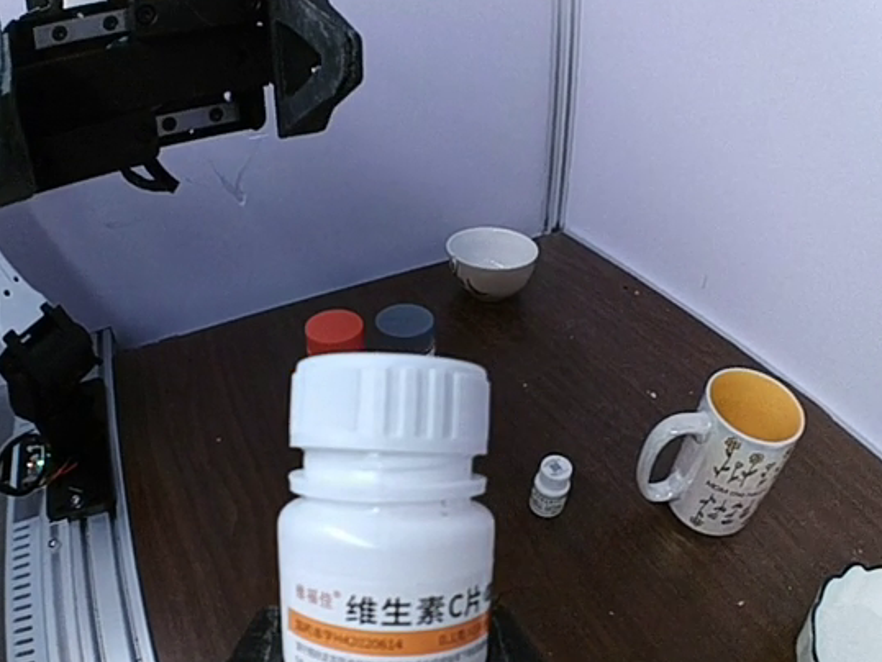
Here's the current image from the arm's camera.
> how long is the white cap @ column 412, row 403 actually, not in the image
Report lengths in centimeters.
2.7cm
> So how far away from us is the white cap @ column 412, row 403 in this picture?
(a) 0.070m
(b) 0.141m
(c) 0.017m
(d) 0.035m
(a)
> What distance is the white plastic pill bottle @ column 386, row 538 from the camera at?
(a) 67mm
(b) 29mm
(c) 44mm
(a)
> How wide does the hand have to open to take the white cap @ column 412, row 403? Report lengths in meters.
0.012m
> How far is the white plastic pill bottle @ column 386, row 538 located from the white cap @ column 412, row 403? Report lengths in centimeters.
1.7cm
